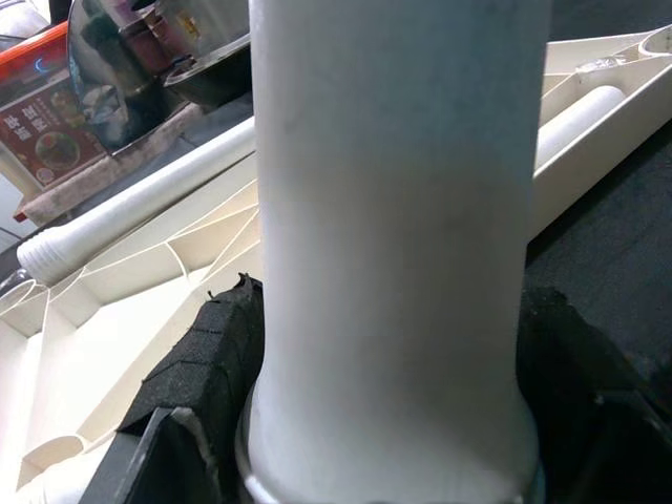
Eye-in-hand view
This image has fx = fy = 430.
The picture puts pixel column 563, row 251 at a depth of two hundred twelve millimetres.
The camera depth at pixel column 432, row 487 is fifty-seven millimetres.
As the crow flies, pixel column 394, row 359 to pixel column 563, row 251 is one hundred eighty-seven millimetres.
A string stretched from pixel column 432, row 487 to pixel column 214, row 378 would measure thirty-five millimetres.
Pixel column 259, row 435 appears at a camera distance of sixty-five millimetres.
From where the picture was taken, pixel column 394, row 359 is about fifty-six millimetres away.
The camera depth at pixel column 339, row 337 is fifty-seven millimetres.
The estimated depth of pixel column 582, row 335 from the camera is seventy-one millimetres.
